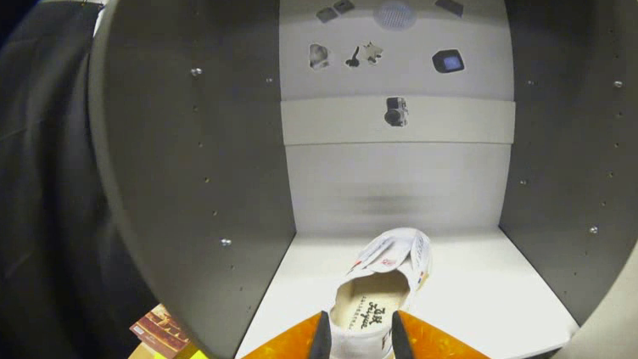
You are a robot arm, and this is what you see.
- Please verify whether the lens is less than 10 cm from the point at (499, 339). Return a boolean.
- false
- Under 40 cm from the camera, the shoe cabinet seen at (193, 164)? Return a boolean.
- true
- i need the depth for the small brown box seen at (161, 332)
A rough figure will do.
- Approximately 41 cm.
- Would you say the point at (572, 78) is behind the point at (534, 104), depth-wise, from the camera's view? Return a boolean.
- false
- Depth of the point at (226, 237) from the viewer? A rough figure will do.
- Estimated at 23 cm.
